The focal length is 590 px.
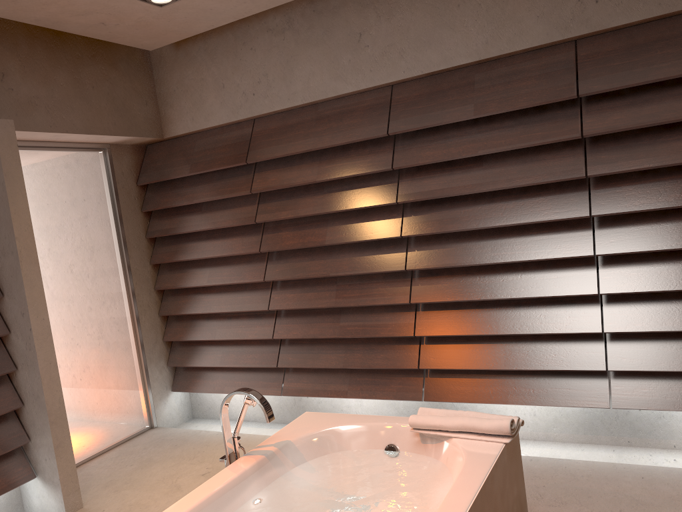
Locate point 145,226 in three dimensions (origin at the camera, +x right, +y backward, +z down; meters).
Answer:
(-1.41, -4.25, -0.21)

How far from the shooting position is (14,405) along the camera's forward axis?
9.76ft

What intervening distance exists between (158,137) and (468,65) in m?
2.17

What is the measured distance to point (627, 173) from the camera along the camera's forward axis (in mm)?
2807

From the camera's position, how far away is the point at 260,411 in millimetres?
4179

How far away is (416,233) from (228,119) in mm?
1500

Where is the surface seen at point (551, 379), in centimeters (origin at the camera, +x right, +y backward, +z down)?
(109, -307, 64)

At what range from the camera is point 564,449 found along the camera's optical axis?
123 inches

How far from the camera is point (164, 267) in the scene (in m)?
4.29

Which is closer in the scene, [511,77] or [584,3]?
[584,3]

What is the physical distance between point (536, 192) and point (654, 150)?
56 centimetres

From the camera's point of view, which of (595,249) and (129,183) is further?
(129,183)

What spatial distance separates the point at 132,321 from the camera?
13.5 ft

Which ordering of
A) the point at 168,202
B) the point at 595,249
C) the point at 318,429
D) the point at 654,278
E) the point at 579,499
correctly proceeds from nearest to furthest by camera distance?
the point at 318,429 → the point at 579,499 → the point at 654,278 → the point at 595,249 → the point at 168,202

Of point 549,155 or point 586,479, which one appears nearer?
point 586,479

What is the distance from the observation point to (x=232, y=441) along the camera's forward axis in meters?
2.17

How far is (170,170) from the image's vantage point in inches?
160

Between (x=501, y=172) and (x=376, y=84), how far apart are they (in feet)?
2.87

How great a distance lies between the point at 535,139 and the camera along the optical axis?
9.50 ft

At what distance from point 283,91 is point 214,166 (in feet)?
2.22

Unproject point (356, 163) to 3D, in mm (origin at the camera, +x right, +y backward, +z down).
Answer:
(90, -3399, -531)

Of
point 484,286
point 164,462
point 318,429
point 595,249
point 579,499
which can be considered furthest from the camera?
point 164,462

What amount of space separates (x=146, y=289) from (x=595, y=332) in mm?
2945
